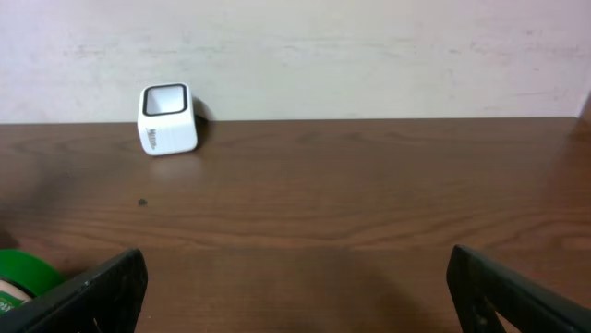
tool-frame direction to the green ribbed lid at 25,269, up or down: down
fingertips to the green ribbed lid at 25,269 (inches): 9.9
